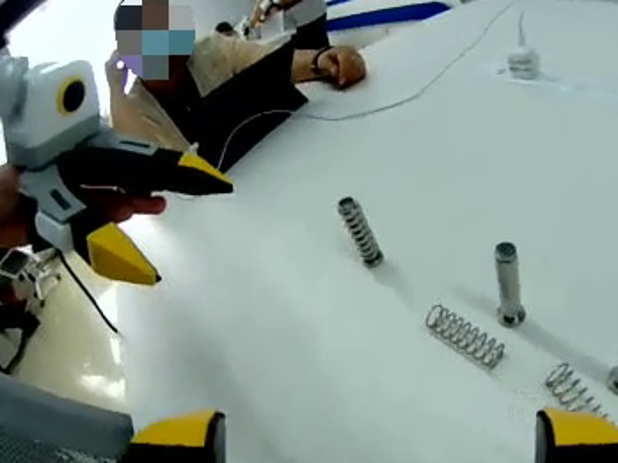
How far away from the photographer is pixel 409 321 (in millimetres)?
223

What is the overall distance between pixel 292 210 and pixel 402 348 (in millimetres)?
214

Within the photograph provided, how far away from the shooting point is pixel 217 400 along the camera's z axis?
0.805 feet

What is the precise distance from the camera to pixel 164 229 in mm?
520

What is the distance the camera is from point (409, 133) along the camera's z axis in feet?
1.325

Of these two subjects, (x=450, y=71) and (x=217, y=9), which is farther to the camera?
(x=217, y=9)

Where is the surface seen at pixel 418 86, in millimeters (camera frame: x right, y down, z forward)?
(154, -217, 507)

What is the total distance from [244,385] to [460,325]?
152 millimetres

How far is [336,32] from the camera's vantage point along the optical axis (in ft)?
11.646

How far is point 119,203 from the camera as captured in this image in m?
0.271

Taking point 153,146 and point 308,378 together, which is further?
point 153,146

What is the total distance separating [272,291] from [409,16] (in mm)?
3037

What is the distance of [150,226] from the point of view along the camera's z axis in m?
0.564

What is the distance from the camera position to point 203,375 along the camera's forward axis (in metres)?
0.271

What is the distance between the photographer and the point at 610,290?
0.164 m

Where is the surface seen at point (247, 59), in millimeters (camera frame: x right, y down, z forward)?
(-165, -419, 846)

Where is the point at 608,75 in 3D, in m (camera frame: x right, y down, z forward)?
(0.363, -0.206, 0.328)

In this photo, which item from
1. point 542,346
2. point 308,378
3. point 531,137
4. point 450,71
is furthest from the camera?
point 450,71

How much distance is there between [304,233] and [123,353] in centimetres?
23.0

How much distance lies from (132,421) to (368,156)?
355 mm

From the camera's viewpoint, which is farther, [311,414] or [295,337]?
[295,337]

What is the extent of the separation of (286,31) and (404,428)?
95.43 inches

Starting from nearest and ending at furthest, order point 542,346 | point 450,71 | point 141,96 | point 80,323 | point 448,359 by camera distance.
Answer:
point 542,346, point 448,359, point 450,71, point 141,96, point 80,323
